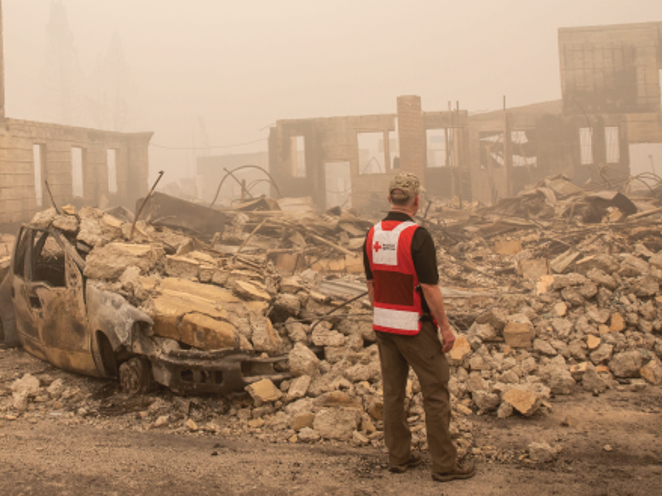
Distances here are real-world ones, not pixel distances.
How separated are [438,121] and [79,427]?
22688 mm

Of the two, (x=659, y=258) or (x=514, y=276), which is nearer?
(x=659, y=258)

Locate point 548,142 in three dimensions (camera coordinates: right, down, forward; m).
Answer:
(9.67, -4.73, 26.00)

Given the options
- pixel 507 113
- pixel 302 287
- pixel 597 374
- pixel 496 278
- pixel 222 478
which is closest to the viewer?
pixel 222 478

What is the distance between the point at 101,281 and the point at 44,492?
2107 mm

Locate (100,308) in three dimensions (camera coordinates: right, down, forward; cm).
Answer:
(-186, 49, 454)

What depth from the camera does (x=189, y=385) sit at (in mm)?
4270

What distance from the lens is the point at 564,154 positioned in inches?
1018

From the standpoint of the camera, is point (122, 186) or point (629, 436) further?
point (122, 186)

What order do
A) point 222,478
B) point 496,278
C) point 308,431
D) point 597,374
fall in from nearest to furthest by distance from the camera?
point 222,478, point 308,431, point 597,374, point 496,278

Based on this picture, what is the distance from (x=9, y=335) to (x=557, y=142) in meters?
24.7

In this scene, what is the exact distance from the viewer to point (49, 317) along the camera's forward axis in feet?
16.8

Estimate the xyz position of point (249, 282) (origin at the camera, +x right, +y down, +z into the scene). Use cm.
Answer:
(-78, 33, 544)

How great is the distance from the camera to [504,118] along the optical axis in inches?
952

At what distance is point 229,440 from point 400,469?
1.22 metres

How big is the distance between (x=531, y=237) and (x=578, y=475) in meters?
9.12

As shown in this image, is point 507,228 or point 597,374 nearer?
point 597,374

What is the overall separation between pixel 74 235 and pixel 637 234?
9590 mm

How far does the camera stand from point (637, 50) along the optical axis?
85.3ft

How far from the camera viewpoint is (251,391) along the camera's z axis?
4308mm

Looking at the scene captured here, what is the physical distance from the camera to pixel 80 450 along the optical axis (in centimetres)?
366

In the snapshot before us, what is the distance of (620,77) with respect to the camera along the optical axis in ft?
85.6

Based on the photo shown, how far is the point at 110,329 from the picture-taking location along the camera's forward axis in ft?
14.5
